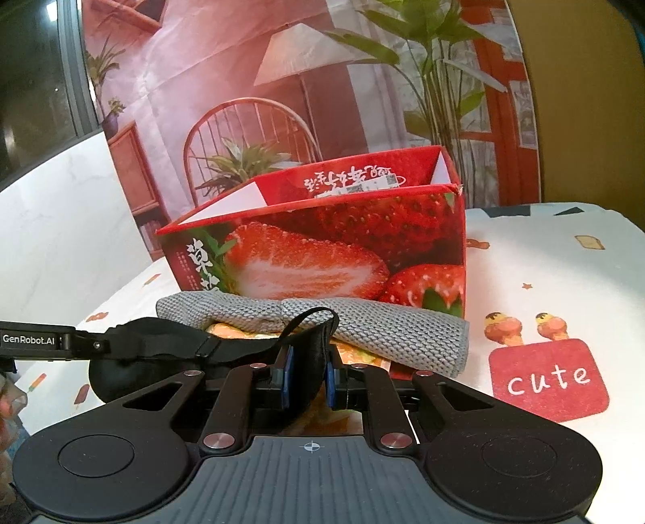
camera to the white tablecloth located at (x=556, y=282) distance pls
I need it in cm. Roughly is fine. Format: JSON
Answer:
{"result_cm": 24}
From the camera, how far is the surface at (x=397, y=362)? I need it in cm. Roughly is fine. Format: JSON
Answer:
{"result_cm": 20}
Find the depth of the open red strawberry box located at (x=322, y=258). I need it in cm. Roughly is fine. Format: JSON
Answer:
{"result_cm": 24}
the depth at the black eye mask located at (x=241, y=348)? I need it in cm. Roughly is fine. Format: JSON
Answer:
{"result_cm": 17}
